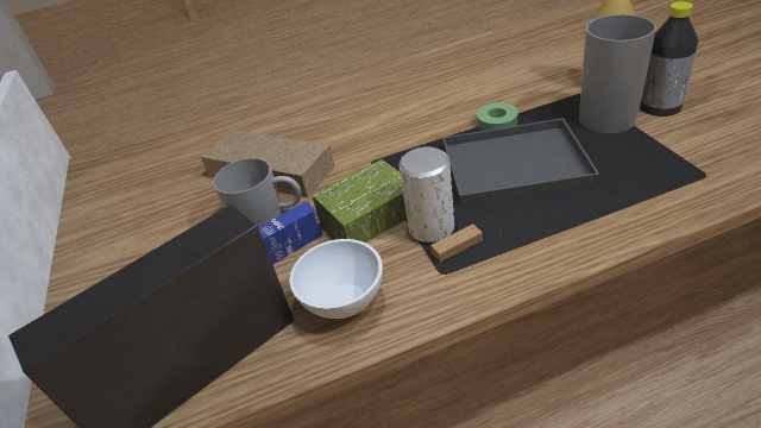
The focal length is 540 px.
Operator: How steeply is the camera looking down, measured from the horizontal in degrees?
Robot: 40
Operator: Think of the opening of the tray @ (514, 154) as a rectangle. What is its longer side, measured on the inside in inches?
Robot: 7.8
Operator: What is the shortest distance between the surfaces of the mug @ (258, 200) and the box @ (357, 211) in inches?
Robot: 1.1
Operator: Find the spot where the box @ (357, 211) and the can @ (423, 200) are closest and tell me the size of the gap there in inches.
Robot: 0.4
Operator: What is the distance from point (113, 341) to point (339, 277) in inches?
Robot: 11.3
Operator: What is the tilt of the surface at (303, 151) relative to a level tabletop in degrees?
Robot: 0
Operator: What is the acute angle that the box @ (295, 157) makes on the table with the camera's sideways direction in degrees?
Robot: 26
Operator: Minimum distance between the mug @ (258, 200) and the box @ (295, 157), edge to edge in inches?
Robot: 0.9
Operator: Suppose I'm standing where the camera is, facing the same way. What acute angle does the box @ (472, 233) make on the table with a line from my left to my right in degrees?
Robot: 28
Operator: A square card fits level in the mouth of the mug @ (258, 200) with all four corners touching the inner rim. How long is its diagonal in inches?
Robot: 3.3
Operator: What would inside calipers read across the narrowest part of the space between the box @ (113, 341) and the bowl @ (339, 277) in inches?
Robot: 0.4
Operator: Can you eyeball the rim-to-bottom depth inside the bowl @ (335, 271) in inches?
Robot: 2.1
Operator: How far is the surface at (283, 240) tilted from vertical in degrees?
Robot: 0
